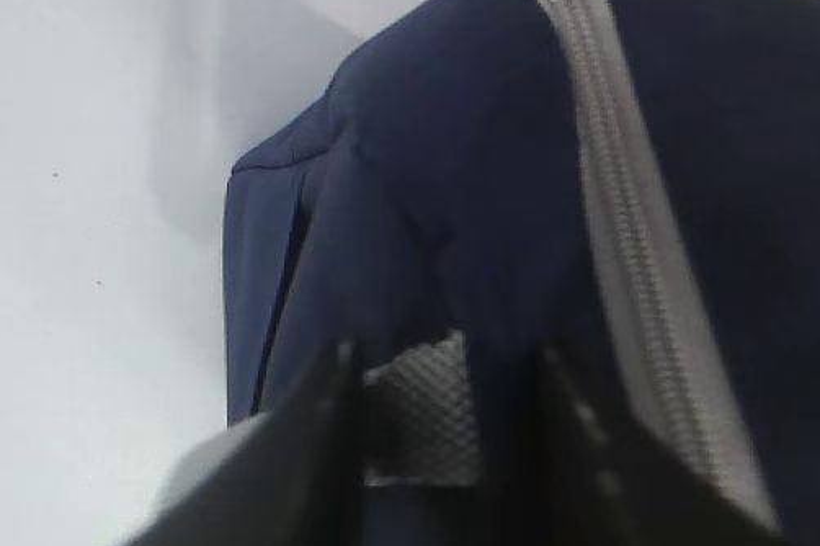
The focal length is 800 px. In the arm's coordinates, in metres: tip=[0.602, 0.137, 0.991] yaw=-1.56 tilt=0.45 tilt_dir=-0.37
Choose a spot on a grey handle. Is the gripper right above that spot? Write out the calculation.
Grey handle: pixel (423, 429)
Where the gripper would land: (450, 425)
Gap right in the image ≈ -0.008 m
Gap up in the image ≈ 0.004 m
Image right, in the arm's axes = (cos(yaw), sin(yaw)) = (cos(-1.56), sin(-1.56)) = (0.011, -1.000)
Image up, in the arm's axes = (-sin(yaw), cos(yaw)) = (1.000, 0.011)
Move = gap right * image right + gap up * image up = -0.008 * (0.011, -1.000) + 0.004 * (1.000, 0.011) = (0.004, 0.008) m
Goal = tip + move = (0.602, 0.137) + (0.004, 0.008) = (0.606, 0.145) m
Distance to move = sqrt(0.004^2 + 0.008^2) = 0.009 m
Lined up (within 0.02 m)? 0.009 < 0.02, so yes
